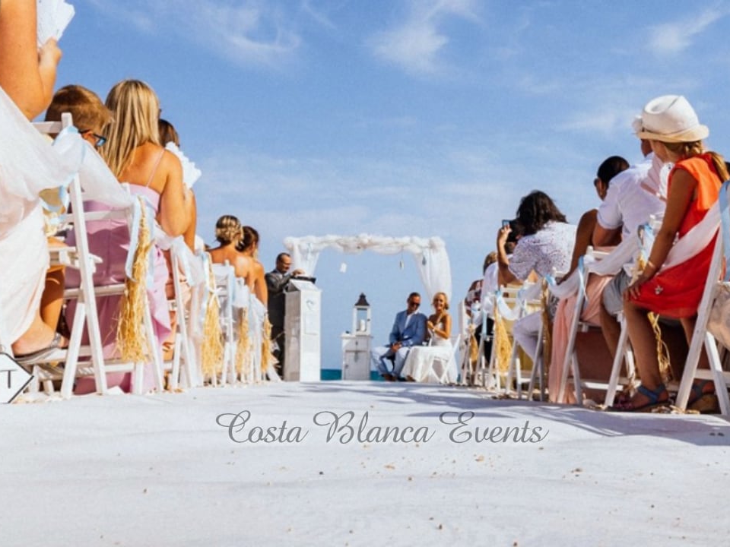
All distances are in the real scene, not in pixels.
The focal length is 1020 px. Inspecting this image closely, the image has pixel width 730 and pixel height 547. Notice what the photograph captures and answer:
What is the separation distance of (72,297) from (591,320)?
2448 mm

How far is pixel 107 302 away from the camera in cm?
536

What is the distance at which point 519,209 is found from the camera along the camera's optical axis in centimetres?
786

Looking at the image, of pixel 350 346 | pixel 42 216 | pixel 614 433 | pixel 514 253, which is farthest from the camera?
pixel 350 346

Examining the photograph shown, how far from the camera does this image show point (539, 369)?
5971 millimetres

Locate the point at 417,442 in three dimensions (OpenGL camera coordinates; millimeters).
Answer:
(112, -361, -2175)

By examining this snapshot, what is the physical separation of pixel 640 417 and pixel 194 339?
3948mm

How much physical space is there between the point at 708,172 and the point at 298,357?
12977 millimetres

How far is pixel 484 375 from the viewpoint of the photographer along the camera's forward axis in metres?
10.4

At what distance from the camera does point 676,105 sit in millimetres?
4055

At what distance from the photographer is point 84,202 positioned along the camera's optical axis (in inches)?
207

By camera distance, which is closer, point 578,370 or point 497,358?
point 578,370

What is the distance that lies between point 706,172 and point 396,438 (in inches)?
88.8

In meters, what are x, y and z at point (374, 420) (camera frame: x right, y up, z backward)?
(0.03, -0.40, -2.77)

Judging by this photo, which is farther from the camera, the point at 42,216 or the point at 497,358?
the point at 497,358

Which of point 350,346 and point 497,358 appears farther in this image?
point 350,346

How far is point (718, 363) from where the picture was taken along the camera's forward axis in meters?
3.44

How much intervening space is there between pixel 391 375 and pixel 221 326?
21.3 feet

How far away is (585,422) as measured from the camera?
9.30 feet

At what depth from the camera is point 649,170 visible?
4.69m

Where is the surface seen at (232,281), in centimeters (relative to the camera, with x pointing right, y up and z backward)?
(-110, -7, -855)

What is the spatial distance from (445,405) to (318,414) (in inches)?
47.2

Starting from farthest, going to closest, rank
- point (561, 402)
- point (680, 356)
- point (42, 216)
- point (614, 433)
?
point (561, 402), point (680, 356), point (42, 216), point (614, 433)
